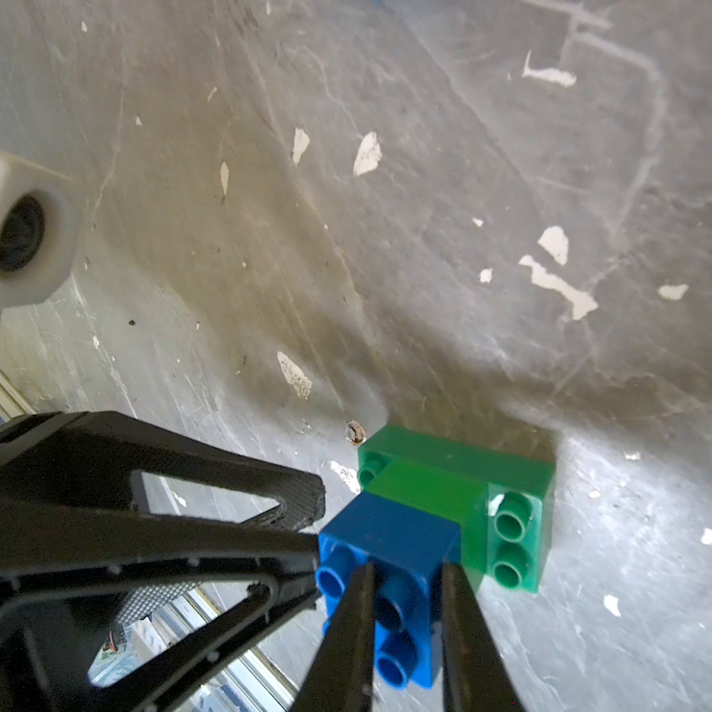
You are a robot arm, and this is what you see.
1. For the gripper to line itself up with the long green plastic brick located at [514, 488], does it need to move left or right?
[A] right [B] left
[A]
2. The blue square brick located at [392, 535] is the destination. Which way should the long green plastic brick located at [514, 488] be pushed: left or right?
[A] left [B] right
[A]
